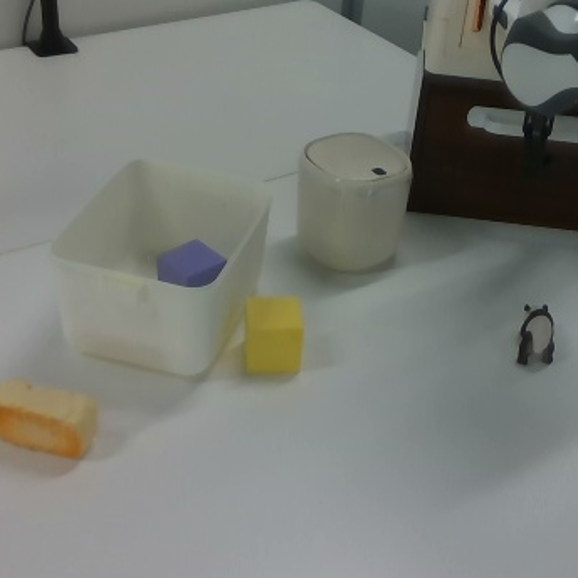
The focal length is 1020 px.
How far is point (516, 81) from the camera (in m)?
1.00
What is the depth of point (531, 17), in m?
0.99
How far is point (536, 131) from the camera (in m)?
1.18
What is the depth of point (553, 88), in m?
0.97
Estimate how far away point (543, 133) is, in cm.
118.2
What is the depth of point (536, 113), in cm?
119.9
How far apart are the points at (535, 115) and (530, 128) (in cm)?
2.1
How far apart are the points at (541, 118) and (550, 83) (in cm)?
23.2
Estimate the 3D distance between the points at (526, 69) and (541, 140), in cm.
22.4
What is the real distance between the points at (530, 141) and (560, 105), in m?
0.22
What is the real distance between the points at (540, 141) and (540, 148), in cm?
1.3
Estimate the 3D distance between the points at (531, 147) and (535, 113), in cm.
3.9
